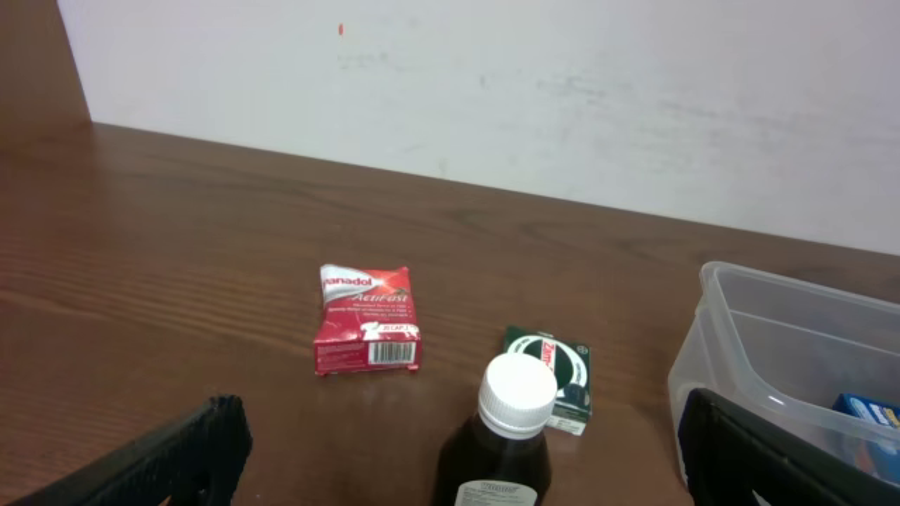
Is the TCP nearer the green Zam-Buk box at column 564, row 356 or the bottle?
bottle
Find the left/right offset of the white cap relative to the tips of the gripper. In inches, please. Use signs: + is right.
+1.0
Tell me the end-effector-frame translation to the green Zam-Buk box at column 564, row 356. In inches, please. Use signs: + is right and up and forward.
[+3.0, -5.2, +7.2]
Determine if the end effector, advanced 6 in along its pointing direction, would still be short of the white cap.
Nope
